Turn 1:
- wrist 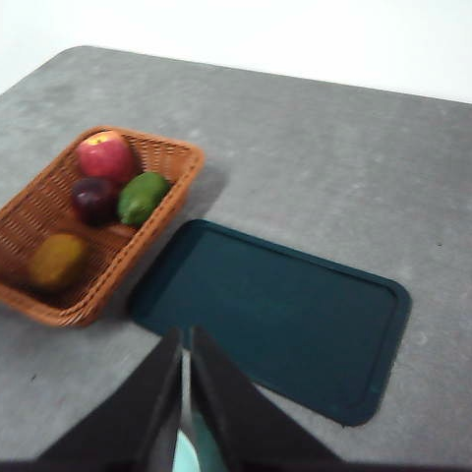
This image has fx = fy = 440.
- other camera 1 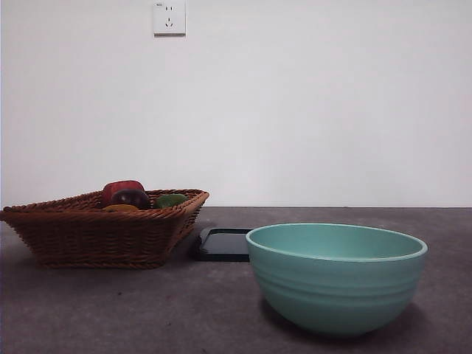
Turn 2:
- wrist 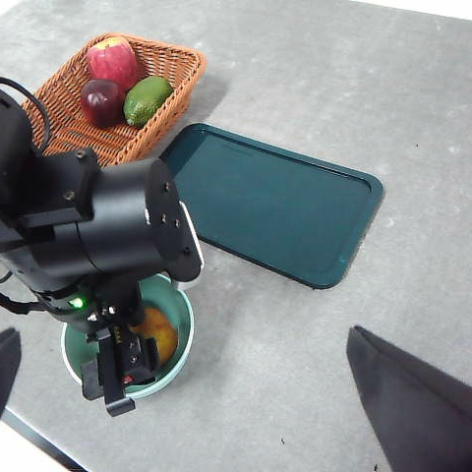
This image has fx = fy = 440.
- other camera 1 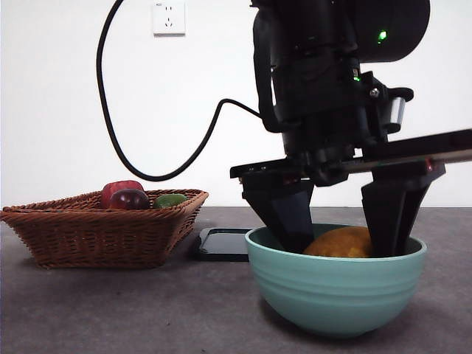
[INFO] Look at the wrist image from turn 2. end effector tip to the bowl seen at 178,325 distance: 296 mm
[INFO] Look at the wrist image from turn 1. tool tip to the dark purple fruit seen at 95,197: 430 mm
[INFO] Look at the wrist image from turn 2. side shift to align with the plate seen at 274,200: 106 mm to the right
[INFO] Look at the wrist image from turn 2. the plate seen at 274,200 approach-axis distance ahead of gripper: 394 mm
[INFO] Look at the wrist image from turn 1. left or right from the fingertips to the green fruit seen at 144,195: left
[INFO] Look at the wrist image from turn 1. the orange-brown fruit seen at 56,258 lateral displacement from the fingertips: 138 mm to the left
